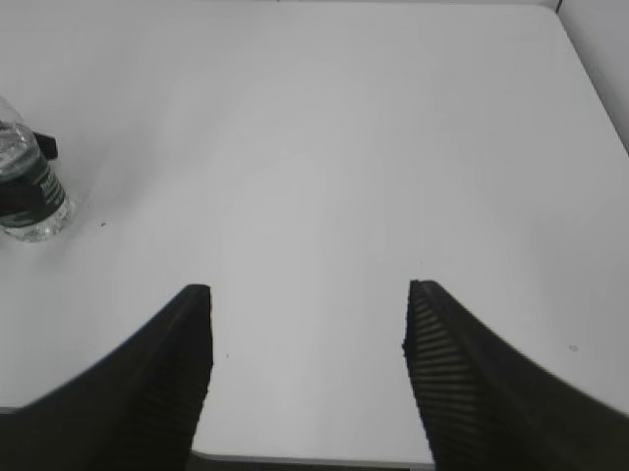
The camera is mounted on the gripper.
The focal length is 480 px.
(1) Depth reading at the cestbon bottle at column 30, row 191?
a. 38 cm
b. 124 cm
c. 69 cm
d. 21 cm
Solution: a.
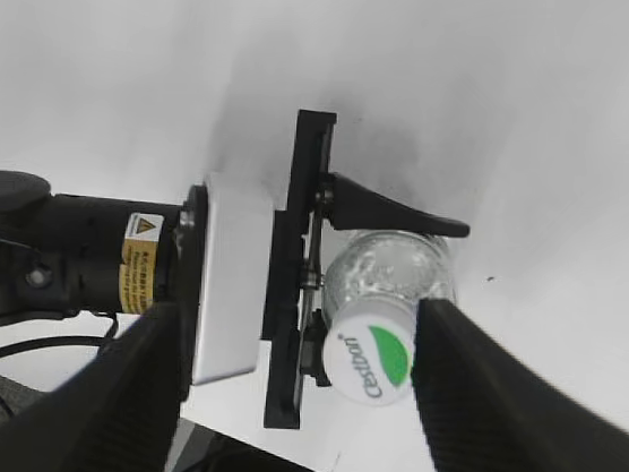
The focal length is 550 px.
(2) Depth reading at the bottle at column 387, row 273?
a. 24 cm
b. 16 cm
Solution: a.
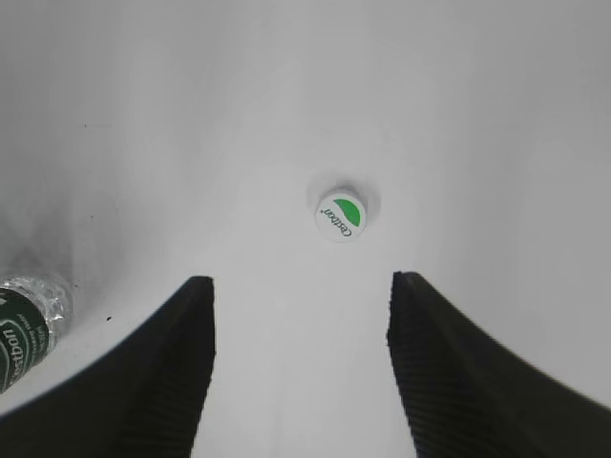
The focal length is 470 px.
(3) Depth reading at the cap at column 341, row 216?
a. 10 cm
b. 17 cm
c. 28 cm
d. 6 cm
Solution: c.
